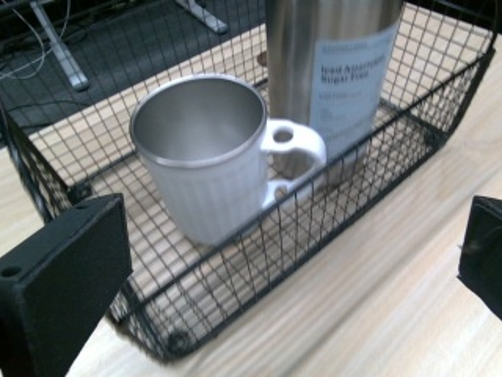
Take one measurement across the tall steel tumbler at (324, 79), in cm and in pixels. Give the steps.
True span ≈ 7.8 cm
Endpoints: (269, 79), (383, 79)
Span in pixels = 383 − 269 = 114 px
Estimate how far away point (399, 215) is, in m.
0.284
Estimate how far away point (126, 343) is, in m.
0.236
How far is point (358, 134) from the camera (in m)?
0.256
